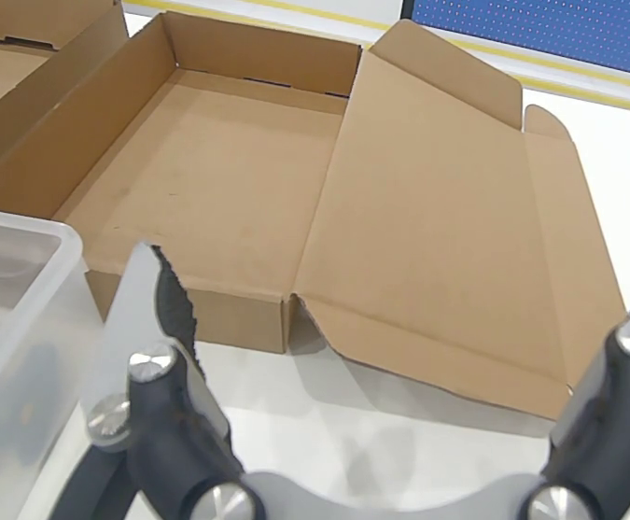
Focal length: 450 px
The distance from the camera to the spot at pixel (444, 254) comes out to 0.32 m.
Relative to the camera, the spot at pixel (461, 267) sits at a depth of 0.32 m.
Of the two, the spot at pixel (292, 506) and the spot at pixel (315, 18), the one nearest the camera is the spot at pixel (292, 506).
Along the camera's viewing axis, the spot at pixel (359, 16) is 2.30 m out.
